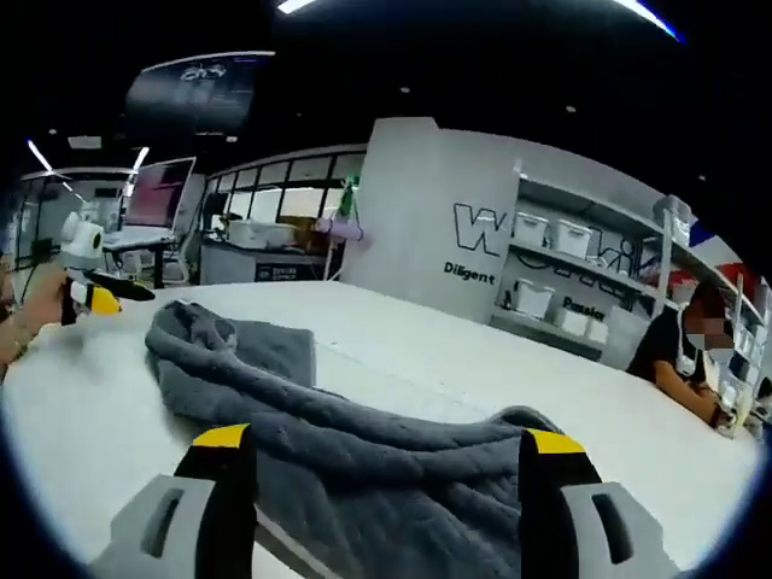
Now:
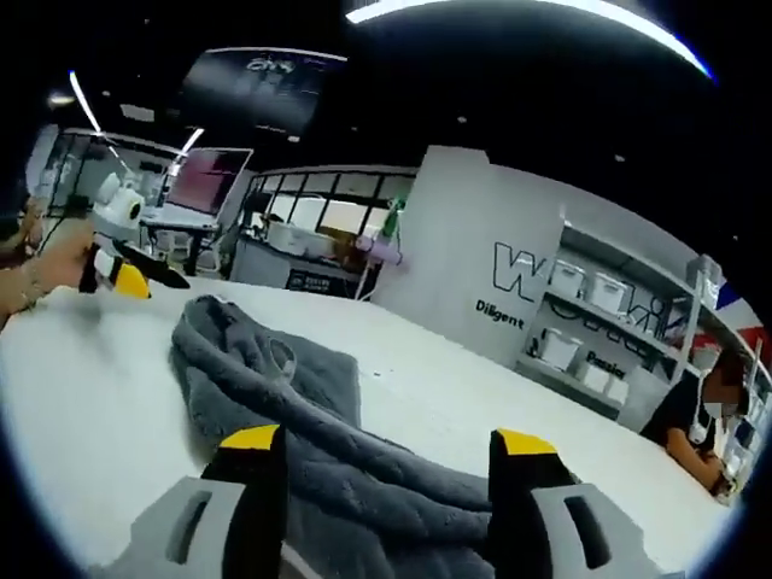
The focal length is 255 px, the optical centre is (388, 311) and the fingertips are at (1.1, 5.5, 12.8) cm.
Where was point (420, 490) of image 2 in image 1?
[352, 431]
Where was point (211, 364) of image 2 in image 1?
[176, 353]
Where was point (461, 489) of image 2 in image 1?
[399, 430]
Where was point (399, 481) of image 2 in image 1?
[333, 425]
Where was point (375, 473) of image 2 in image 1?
[310, 419]
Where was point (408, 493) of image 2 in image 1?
[341, 435]
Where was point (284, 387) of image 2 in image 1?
[230, 357]
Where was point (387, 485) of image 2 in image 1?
[320, 428]
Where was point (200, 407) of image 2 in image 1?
[169, 386]
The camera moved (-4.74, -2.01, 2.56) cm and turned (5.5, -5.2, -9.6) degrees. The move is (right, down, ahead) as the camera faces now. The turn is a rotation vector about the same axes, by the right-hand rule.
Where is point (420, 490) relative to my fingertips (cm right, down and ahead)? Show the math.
Same point in image 1: (352, 431)
Lens distortion: too large to triangulate
Depth ≈ 14.0 cm
Right of the camera ≈ 2.2 cm
Down from the camera ≈ 12.0 cm
Offset = (right, down, depth) - fingertips = (2.2, 12.0, 14.0) - (1.1, 5.5, 12.8) = (1.1, 6.5, 1.2) cm
Would closing now pinch that exact spot? no
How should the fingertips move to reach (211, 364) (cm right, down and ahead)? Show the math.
Same point in image 1: (176, 353)
Lens distortion: too large to triangulate
Depth ≈ 17.4 cm
Right of the camera ≈ -14.8 cm
Down from the camera ≈ 4.4 cm
Offset = (right, down, depth) - fingertips = (-14.8, 4.4, 17.4) - (1.1, 5.5, 12.8) = (-15.9, -1.1, 4.6) cm
Would closing now pinch that exact spot? no
